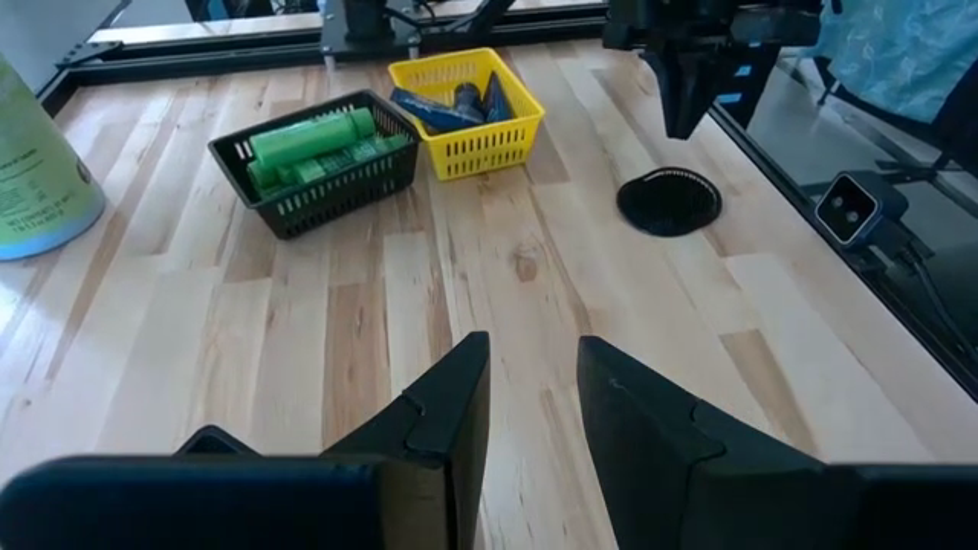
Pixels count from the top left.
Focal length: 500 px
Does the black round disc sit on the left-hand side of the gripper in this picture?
No.
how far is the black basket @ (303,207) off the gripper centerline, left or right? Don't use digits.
Sixteen centimetres left.
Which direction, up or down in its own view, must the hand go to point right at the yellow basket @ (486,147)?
Up.
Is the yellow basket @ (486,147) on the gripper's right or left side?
Left.
